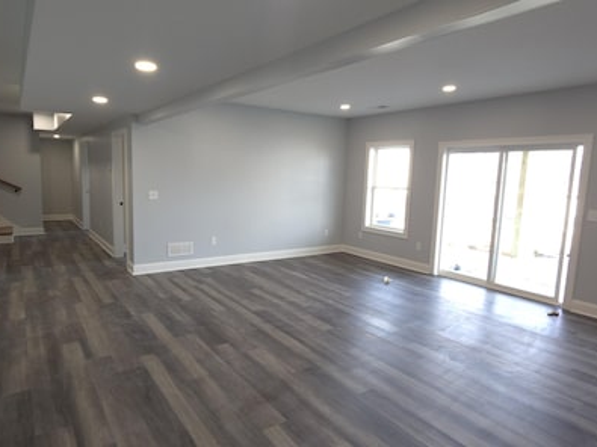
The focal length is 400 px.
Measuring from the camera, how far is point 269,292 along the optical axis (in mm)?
4951

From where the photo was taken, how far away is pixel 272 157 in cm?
659

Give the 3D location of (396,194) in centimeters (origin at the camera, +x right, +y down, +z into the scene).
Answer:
(160, -49, 680)

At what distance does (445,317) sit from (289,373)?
2110 millimetres

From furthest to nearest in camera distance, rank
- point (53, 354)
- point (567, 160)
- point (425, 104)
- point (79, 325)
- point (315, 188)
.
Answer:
point (315, 188) > point (425, 104) > point (567, 160) > point (79, 325) > point (53, 354)

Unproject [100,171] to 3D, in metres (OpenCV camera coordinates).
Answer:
(-3.89, -1.02, 7.61)

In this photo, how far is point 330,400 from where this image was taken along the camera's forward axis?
2.65m

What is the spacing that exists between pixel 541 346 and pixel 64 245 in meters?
7.68

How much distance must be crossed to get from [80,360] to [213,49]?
8.26 feet

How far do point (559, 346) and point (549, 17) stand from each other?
108 inches

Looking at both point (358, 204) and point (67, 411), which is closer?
point (67, 411)

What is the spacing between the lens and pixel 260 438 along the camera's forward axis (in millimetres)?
2230

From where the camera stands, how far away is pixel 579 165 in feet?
15.7

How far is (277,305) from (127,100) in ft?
9.26

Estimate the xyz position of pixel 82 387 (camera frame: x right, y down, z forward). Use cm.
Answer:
(-147, 111, 263)

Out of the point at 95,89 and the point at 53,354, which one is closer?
the point at 53,354

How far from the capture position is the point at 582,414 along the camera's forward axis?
2700 mm

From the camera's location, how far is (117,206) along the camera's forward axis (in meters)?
6.61

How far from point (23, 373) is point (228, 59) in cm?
271

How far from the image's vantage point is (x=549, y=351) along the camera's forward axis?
12.0 feet

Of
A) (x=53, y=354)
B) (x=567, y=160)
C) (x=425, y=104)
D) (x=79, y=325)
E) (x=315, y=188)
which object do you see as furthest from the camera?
(x=315, y=188)

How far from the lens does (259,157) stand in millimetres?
6442

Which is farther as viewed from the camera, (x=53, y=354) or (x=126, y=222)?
(x=126, y=222)
